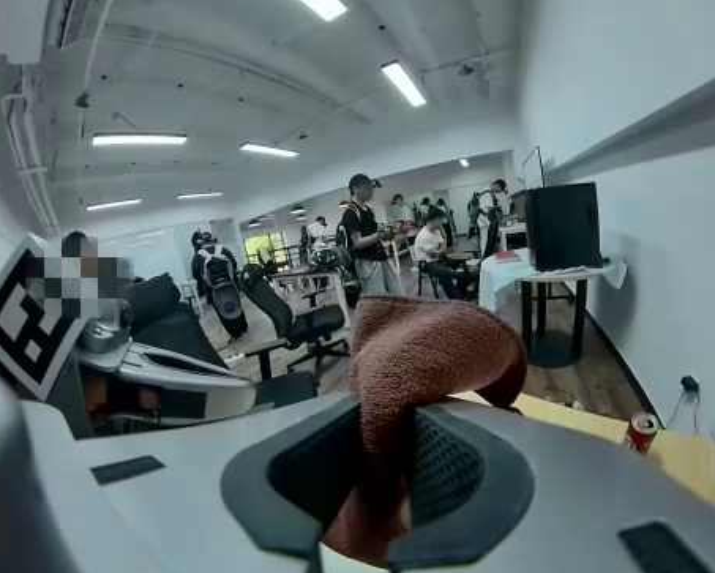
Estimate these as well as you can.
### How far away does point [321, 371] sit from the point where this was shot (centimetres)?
That's 215.9 cm.

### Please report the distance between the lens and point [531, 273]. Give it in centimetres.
About 119.7 cm.

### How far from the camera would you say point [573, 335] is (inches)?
I'd estimate 53.8 in.

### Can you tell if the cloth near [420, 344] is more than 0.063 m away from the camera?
yes

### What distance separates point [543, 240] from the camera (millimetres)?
About 1109 mm.

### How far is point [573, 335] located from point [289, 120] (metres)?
My estimate is 5.446 m.

